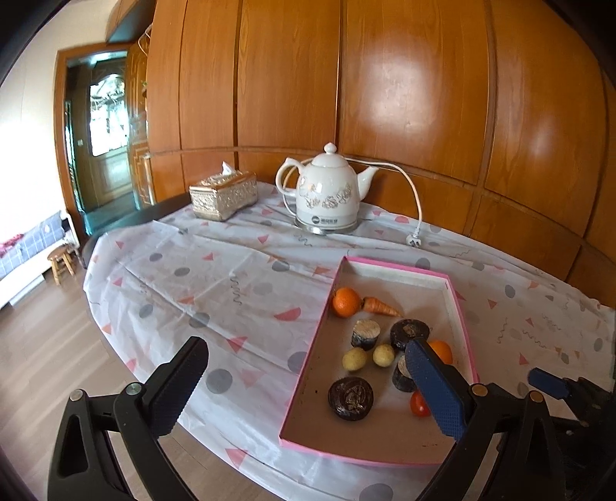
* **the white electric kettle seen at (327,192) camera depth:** 477 millimeters
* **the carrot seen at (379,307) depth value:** 307 millimeters
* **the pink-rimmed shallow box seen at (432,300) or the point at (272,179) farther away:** The point at (272,179)
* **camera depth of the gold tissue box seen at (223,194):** 557 millimeters
